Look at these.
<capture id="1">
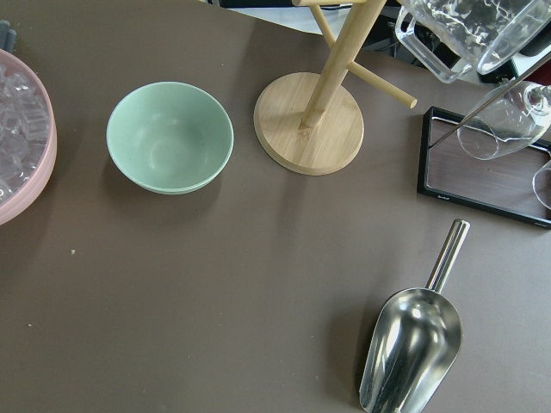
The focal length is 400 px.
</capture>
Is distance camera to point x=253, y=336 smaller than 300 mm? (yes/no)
No.
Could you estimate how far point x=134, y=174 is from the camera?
Close to 427 mm.
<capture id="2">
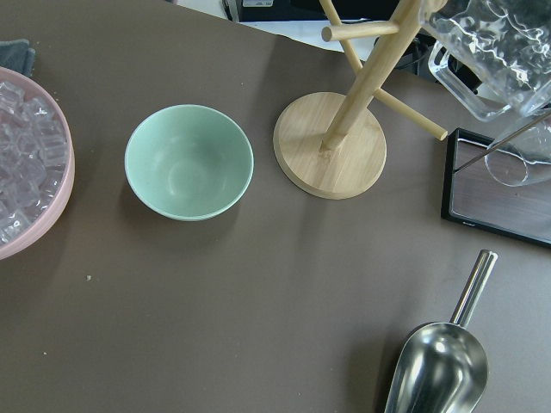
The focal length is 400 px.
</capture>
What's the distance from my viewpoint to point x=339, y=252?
479 mm or so.
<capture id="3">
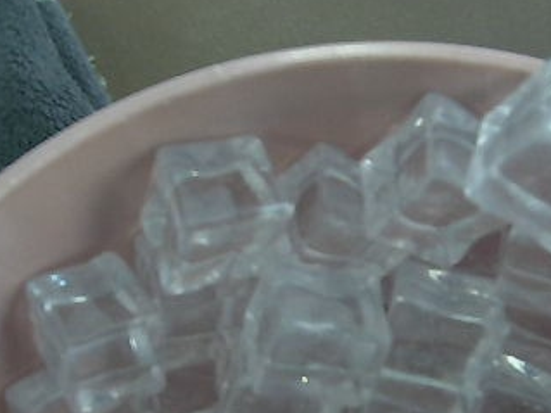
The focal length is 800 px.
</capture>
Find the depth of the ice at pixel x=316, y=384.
162 mm or so.
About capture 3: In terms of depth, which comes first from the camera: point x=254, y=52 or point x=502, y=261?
Point x=502, y=261, it seems.
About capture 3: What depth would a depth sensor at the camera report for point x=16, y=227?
141 mm from the camera.
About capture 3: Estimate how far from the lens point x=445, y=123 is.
Maybe 149 mm.
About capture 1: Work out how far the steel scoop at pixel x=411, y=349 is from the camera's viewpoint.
About 445 mm from the camera.
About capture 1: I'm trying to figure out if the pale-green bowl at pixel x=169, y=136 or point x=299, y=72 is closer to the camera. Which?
The nearer one is the pale-green bowl at pixel x=169, y=136.
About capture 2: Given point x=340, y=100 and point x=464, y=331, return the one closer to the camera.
Going with point x=464, y=331.
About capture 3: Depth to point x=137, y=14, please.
Looks like 255 mm.
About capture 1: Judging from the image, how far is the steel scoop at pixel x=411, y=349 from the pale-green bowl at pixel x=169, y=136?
Approximately 375 mm.
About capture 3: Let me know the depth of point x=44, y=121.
Close to 225 mm.
